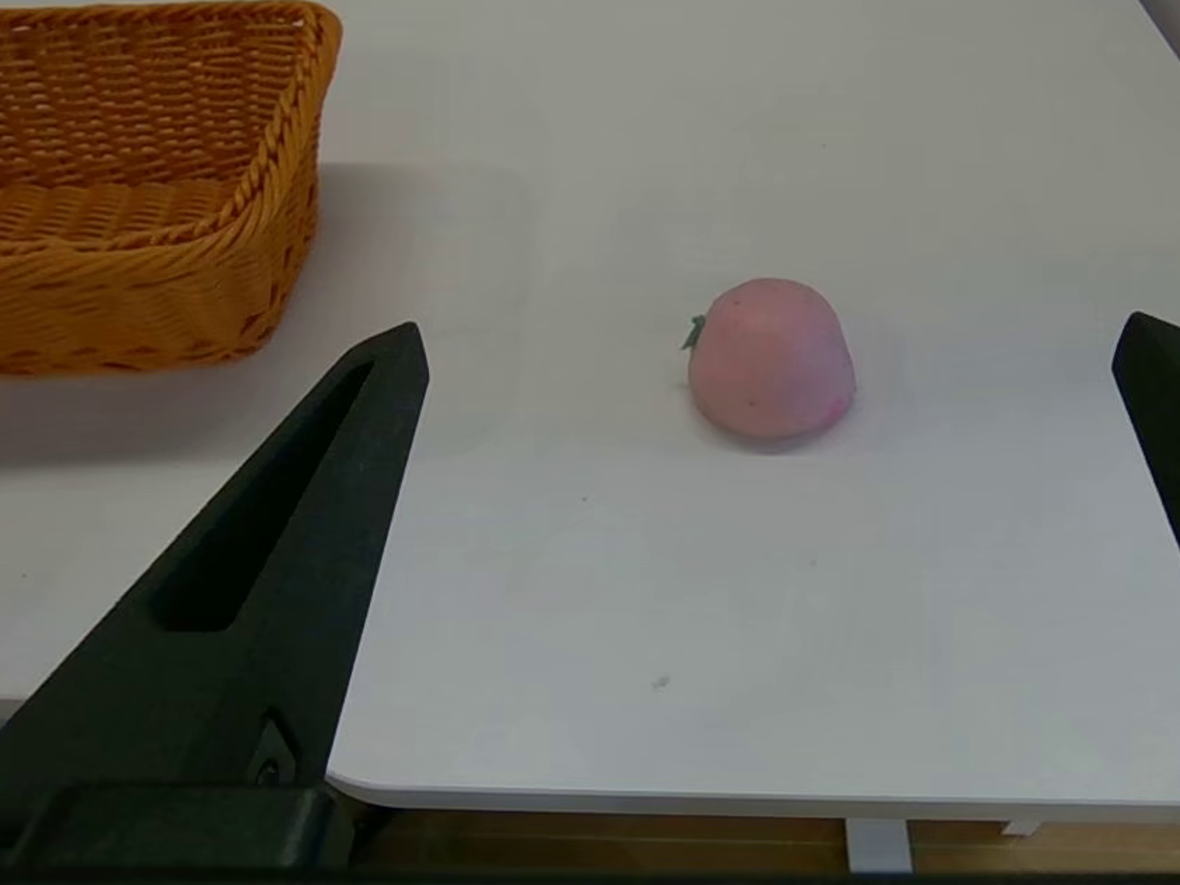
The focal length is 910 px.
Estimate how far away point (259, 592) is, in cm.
7.9
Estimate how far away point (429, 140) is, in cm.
48.8
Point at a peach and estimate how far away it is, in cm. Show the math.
Position in the image: (771, 361)
Endpoints: (739, 285), (794, 444)
Span in pixels = sqrt((794 - 739)^2 + (444 - 285)^2) = 168 px
Real span: about 6.2 cm
Depth = focal length * real span / span in pixels = 910 * 6.2 / 168 = 33.6 cm
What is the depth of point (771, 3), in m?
0.603
